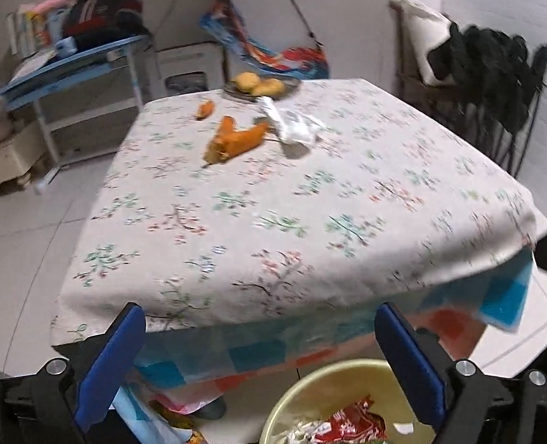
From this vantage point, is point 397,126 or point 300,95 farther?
point 300,95

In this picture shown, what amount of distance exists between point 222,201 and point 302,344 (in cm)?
16.3

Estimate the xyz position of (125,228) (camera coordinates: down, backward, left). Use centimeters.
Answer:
(0.5, -24.1, 13.2)

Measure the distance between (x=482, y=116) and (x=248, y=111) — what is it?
1.22m

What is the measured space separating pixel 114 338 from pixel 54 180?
158.3 cm

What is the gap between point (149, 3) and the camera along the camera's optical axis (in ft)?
3.57

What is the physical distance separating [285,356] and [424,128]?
37.0 cm

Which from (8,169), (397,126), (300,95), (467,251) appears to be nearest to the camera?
(467,251)

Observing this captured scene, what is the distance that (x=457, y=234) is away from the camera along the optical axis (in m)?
0.22

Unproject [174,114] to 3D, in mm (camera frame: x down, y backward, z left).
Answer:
(-189, -473, 171)

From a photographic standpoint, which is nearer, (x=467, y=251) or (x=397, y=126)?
(x=467, y=251)

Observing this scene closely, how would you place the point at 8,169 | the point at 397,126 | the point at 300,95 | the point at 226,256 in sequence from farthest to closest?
the point at 8,169
the point at 300,95
the point at 397,126
the point at 226,256

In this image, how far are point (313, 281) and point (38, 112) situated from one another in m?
1.64

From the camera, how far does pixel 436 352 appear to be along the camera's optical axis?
0.239ft

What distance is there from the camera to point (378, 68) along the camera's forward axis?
1336 millimetres

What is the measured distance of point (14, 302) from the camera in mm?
645

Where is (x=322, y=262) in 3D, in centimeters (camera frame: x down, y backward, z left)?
(2.8, -20.7, -3.5)

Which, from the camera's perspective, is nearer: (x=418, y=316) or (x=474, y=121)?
(x=418, y=316)

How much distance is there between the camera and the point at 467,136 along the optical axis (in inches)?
45.42

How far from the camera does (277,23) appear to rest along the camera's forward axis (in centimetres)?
111.6

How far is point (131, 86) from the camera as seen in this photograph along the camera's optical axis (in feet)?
4.17

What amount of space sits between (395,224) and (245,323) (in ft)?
0.49

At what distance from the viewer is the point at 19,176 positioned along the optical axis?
3.708ft
